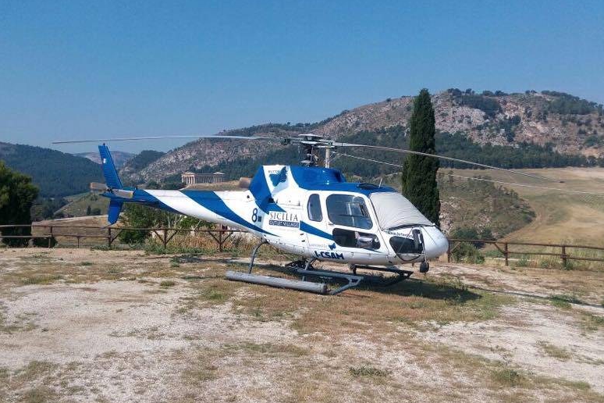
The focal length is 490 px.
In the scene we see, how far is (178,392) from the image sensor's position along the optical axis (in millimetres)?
5908

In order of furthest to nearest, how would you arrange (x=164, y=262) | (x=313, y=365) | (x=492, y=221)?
1. (x=492, y=221)
2. (x=164, y=262)
3. (x=313, y=365)

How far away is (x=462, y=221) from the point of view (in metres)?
58.3

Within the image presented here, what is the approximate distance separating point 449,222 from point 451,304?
165 feet

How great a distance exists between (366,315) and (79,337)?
524cm

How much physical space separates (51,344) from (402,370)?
5321 millimetres

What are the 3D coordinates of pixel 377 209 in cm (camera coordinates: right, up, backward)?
(166, -18, -1086)

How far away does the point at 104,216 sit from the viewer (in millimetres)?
65040

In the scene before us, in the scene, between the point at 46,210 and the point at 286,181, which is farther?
the point at 46,210

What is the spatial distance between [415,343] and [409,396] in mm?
2172

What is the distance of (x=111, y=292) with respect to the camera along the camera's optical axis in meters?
11.1

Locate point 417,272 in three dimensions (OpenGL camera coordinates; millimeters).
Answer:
(3443, -2118, -14787)

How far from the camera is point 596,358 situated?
7.94 meters

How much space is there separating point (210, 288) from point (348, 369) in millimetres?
5536

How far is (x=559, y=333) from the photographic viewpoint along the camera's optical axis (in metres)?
9.27

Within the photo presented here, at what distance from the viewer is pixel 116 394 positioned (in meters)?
5.80

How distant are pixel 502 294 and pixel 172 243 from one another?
43.5ft

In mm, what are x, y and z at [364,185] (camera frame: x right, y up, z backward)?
(1448, 375, -11490)

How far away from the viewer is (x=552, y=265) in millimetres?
17305

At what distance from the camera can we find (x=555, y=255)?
56.8 feet

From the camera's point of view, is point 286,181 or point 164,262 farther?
point 164,262

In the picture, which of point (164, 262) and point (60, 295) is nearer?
point (60, 295)

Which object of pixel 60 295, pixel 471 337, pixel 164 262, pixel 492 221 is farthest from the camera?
pixel 492 221
